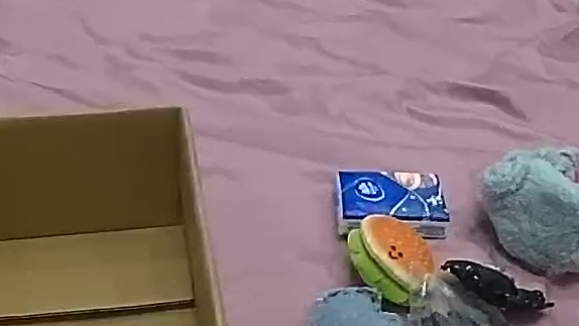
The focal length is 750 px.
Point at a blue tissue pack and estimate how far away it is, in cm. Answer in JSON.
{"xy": [390, 200], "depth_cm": 48.7}
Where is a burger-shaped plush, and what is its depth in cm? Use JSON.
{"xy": [393, 255], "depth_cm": 43.7}
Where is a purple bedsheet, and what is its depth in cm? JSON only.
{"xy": [373, 43], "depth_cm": 65.6}
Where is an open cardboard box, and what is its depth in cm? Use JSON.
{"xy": [71, 265], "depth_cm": 43.2}
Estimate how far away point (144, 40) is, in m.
0.61
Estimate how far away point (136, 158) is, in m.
0.43
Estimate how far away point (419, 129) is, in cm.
57.9
